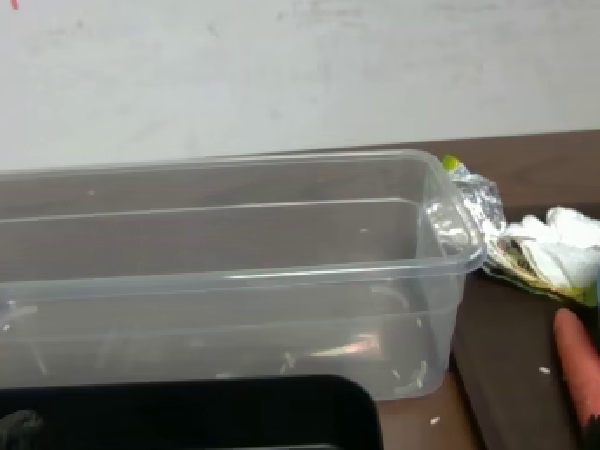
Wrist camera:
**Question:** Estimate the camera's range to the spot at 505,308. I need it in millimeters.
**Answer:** 368 mm

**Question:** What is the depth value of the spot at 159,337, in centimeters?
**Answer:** 27.3 cm

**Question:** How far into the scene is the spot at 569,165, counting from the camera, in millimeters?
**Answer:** 559 mm

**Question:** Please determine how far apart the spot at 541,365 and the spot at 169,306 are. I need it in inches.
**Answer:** 8.4 in

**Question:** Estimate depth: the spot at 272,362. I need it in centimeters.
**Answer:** 28.7 cm

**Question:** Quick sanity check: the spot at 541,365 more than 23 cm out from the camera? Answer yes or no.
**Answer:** yes

